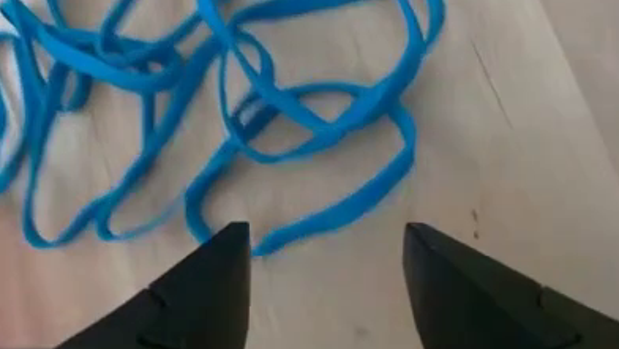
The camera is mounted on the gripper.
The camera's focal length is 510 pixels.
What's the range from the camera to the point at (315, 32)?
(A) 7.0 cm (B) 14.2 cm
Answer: B
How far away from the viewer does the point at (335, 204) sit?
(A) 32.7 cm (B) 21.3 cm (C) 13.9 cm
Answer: C
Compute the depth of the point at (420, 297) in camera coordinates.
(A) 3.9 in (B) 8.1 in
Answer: A
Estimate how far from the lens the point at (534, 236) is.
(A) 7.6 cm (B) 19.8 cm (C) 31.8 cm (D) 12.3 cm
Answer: D
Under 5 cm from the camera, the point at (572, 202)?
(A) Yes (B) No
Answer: B
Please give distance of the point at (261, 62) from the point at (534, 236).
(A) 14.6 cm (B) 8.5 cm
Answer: B
